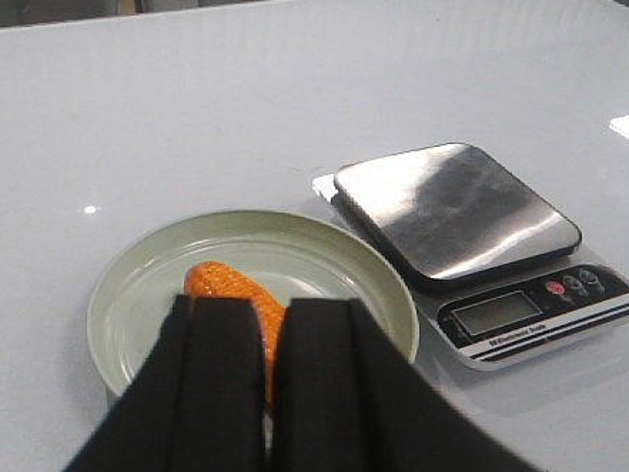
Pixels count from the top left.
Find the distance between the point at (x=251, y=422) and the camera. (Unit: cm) 8.5 cm
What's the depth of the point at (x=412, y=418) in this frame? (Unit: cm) 8.3 cm
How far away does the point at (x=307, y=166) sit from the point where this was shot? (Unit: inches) 23.9 in
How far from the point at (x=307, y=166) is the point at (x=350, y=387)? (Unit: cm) 51.8 cm
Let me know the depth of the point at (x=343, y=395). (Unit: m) 0.094 m
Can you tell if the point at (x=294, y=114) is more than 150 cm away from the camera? No
